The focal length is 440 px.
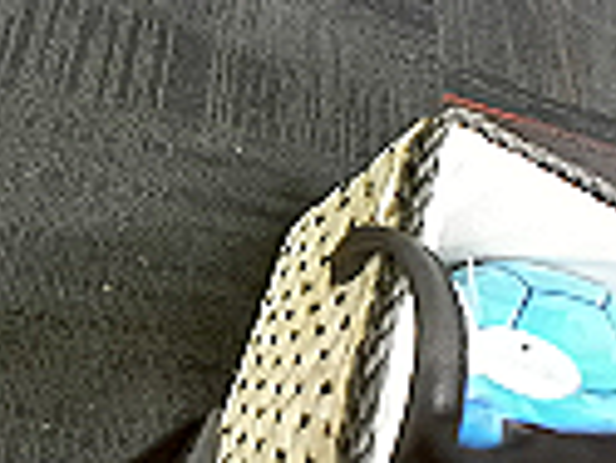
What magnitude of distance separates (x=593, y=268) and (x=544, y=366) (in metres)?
0.087

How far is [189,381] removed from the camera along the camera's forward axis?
28.7 centimetres

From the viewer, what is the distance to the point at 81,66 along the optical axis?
323mm

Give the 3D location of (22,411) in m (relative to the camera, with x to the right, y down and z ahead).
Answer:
(-0.167, 0.105, 0.242)

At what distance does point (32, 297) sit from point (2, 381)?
51 millimetres

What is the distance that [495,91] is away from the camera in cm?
52.3

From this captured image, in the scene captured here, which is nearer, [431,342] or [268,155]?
[431,342]

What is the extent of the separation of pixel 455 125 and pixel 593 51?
1.873 ft

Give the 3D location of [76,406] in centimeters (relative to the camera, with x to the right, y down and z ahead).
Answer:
(-14.0, 10.6, 25.5)

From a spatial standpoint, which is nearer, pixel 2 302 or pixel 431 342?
pixel 431 342

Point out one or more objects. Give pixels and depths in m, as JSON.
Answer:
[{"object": "dark curved handle", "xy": [421, 307], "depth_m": 0.123}, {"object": "carpet floor", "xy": [86, 248], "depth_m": 0.285}]

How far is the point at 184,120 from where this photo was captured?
34.6cm

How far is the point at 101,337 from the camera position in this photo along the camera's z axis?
27.2cm

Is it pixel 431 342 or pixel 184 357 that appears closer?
pixel 431 342

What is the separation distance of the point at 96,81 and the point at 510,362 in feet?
1.088

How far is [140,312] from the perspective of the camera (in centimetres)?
28.7

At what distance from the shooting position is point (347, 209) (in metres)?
0.246

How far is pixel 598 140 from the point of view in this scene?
22.62 inches
